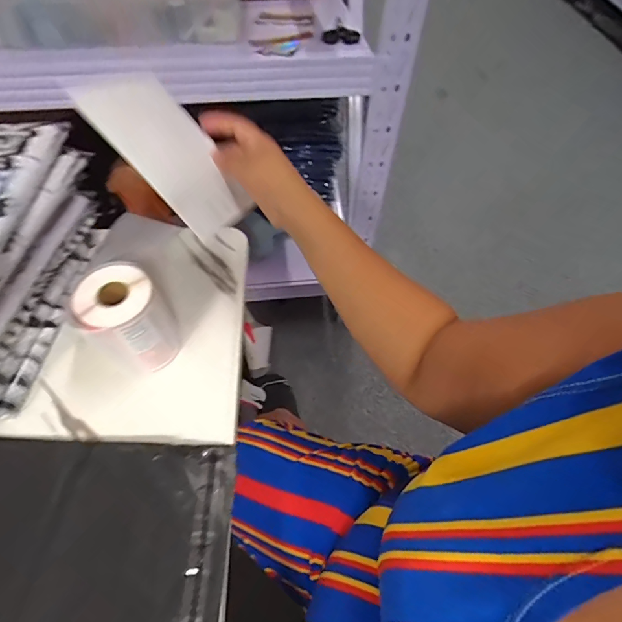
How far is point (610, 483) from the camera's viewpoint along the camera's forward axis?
16.2 cm

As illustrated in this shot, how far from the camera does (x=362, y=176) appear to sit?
638 millimetres

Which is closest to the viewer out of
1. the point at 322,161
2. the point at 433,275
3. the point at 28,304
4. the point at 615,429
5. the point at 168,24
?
the point at 615,429

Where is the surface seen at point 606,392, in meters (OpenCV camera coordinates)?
(0.135, 0.037, 0.172)

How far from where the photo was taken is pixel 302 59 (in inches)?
18.22

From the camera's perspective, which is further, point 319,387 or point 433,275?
point 433,275

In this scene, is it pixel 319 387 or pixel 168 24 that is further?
pixel 319 387

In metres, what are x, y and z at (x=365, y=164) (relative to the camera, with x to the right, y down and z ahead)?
(0.088, -0.238, 0.616)

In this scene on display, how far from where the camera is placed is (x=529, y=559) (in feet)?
0.583

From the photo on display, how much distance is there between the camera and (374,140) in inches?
22.76

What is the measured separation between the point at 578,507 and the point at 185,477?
0.980ft

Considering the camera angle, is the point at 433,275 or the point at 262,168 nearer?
the point at 262,168

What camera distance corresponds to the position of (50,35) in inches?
18.09

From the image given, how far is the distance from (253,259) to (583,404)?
776 millimetres

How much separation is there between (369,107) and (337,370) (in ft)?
1.964

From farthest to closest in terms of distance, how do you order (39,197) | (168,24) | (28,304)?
(168,24) → (28,304) → (39,197)

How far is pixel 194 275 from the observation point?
1.561ft

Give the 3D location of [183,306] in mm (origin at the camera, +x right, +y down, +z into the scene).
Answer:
(-156, -6, 462)

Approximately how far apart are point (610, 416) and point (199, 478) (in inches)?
12.36

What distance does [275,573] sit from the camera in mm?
432

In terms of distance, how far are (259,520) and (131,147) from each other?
15.56 inches

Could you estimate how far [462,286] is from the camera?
1.094 metres

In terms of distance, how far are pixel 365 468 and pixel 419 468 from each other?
0.063 metres
